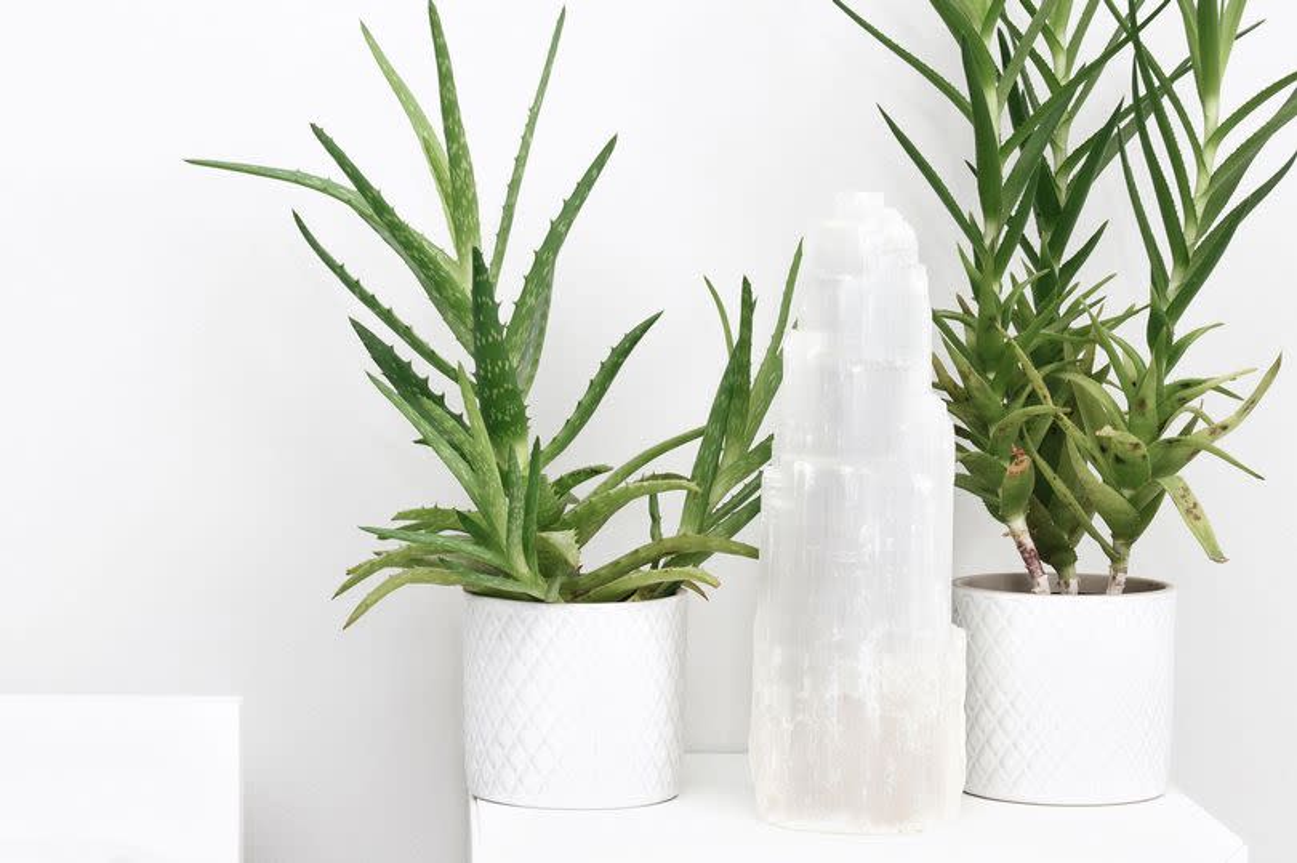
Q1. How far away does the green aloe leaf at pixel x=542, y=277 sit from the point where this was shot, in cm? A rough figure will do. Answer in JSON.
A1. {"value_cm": 123}

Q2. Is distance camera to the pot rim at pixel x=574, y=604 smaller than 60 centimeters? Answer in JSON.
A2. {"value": false}

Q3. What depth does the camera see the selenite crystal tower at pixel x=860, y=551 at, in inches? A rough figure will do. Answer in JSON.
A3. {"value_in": 47}

